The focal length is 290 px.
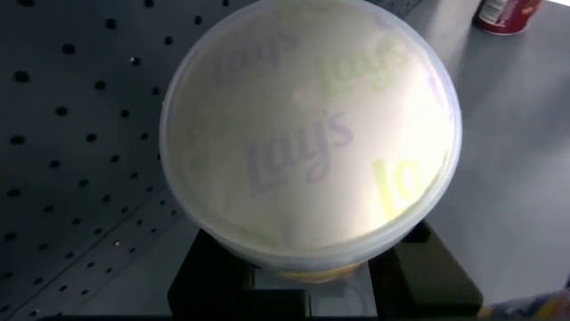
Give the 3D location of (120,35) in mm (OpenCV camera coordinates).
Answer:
(-103, -83, 178)

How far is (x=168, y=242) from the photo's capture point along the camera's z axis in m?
0.292

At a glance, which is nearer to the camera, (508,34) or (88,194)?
(88,194)

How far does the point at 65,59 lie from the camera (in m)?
0.166

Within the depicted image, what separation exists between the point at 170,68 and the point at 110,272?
0.202 m

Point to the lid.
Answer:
[312,133]

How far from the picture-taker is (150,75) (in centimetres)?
20.5

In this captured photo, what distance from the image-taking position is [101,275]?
27.1cm

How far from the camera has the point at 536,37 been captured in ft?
1.227

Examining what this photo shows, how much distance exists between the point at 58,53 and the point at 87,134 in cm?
5.5

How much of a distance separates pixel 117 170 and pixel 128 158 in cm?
1.3

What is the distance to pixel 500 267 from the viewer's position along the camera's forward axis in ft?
0.760

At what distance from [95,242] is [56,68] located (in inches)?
6.01

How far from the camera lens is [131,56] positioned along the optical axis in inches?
7.48

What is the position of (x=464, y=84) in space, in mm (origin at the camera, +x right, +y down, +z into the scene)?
(217, -101, 347)

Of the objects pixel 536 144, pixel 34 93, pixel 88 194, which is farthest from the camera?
pixel 536 144

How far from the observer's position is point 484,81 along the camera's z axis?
1.132ft

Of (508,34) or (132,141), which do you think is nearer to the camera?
(132,141)
